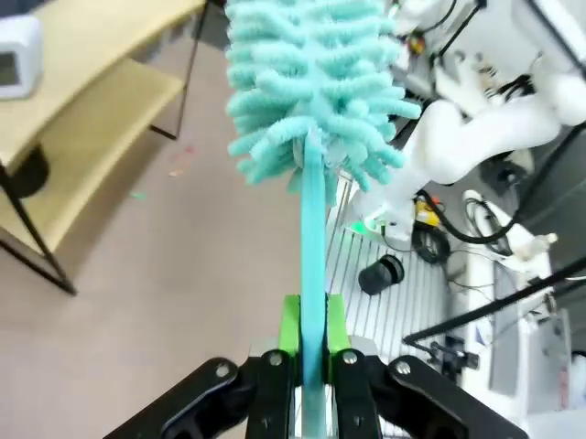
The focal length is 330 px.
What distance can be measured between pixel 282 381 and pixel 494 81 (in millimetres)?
3169

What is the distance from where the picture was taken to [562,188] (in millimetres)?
2258

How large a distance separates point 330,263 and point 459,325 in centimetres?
38.0

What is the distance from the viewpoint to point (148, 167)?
633 mm

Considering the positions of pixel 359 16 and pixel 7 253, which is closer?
pixel 359 16

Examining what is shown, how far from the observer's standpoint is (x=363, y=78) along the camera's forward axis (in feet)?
0.408

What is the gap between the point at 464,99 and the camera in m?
1.771

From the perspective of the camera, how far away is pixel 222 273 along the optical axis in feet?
1.943

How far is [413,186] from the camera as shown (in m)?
0.828

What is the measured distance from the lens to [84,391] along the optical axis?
1.316 feet

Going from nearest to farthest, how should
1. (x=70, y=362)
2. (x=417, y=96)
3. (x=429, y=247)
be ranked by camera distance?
1. (x=70, y=362)
2. (x=429, y=247)
3. (x=417, y=96)

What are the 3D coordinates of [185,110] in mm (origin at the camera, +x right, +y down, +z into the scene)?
(-262, -275, 740)

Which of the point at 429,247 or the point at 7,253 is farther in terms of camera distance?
the point at 429,247

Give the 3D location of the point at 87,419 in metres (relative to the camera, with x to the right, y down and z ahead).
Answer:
(-0.322, 0.304, 0.381)

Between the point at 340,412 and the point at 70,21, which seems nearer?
the point at 340,412

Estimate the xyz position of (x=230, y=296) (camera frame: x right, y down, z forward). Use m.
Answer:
(-0.114, 0.130, 0.578)

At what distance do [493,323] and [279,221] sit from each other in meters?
0.723

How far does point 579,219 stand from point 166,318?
2.983 meters

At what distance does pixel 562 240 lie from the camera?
216.6 cm

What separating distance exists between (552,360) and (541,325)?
154 mm

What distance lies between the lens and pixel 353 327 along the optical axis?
0.801 meters

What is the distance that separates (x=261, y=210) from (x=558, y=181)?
2979 millimetres

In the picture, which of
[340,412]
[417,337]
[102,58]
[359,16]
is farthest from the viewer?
[417,337]
